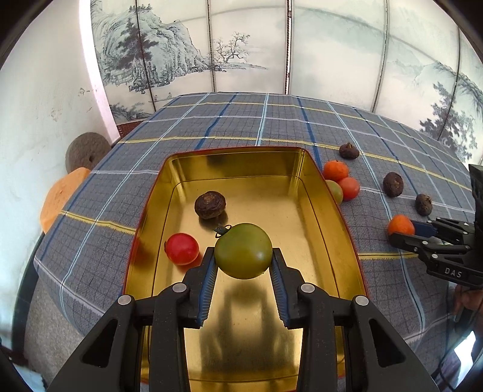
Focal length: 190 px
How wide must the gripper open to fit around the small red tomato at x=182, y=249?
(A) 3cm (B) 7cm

A

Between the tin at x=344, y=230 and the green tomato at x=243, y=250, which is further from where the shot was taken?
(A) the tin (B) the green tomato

A

